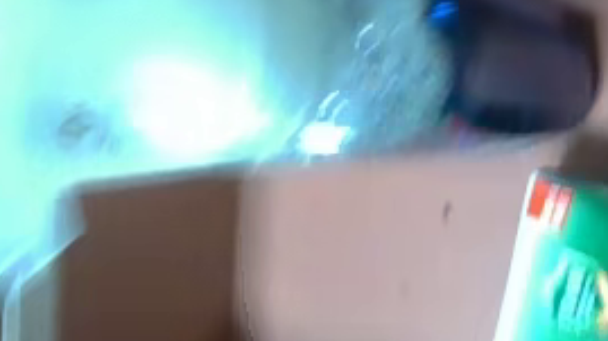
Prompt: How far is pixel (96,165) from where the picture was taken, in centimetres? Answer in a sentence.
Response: The range from the camera to pixel (96,165) is 12.2 cm.

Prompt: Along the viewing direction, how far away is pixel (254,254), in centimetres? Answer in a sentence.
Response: Looking through the camera, pixel (254,254) is about 29.7 cm away.

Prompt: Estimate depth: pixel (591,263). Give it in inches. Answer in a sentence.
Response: The camera sees pixel (591,263) at a depth of 7.3 in.

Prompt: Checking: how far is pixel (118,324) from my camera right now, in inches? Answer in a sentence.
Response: Looking through the camera, pixel (118,324) is about 10.5 in away.

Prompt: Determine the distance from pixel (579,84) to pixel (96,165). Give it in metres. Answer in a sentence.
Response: A straight line from pixel (579,84) to pixel (96,165) would be 0.136 m long.

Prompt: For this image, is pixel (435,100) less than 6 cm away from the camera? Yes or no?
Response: No.

